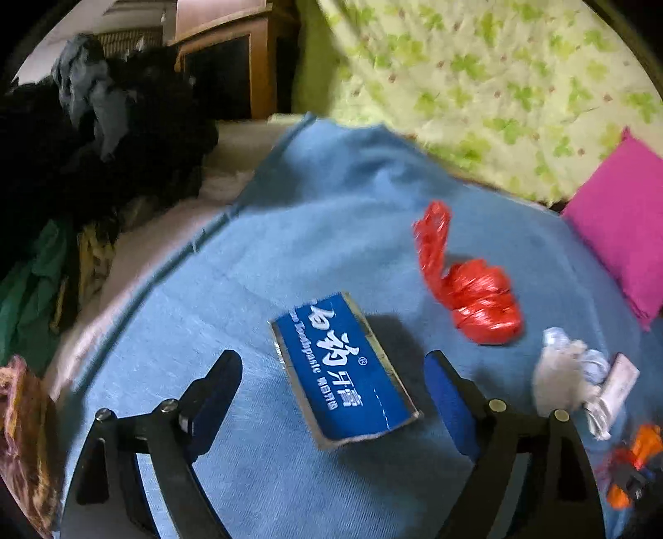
Query: Given the spot at (444, 161) and the spot at (188, 411), return the one closer to the camera.
Result: the spot at (188, 411)
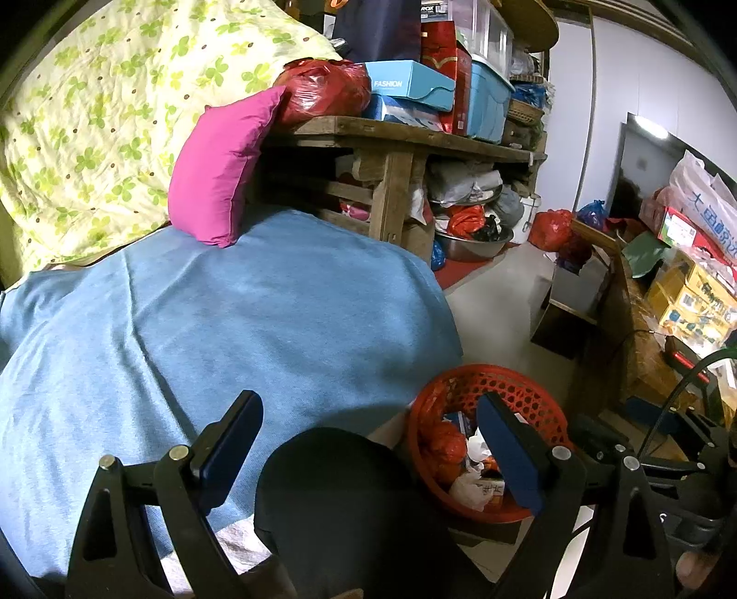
Query: Given the spot at (232, 167) and the spot at (153, 331), return the one closer to the camera.
Result: the spot at (153, 331)
